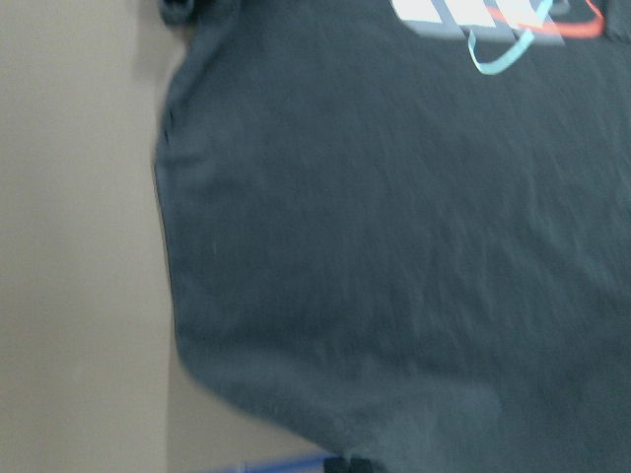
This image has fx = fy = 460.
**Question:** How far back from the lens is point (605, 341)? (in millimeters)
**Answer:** The camera is 375 millimeters from point (605, 341).

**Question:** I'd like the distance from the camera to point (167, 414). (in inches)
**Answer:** Roughly 11.2 inches.

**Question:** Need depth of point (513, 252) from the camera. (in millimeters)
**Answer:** It's roughly 370 millimeters from the lens.

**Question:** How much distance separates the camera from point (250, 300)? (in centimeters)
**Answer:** Around 30.8 centimeters.

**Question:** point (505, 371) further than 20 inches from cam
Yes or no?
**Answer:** no

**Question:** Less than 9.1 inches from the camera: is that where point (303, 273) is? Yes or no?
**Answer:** no

